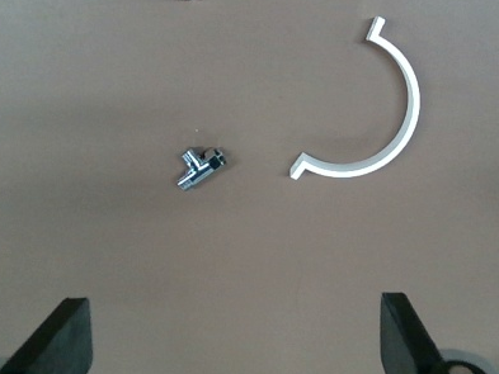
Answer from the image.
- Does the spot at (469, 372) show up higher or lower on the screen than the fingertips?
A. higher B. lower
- B
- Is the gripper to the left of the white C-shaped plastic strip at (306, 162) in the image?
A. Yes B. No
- A
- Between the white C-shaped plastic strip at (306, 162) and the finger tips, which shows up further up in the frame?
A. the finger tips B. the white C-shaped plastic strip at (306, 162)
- B
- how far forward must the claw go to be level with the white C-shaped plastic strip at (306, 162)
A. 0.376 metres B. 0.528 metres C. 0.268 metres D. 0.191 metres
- A
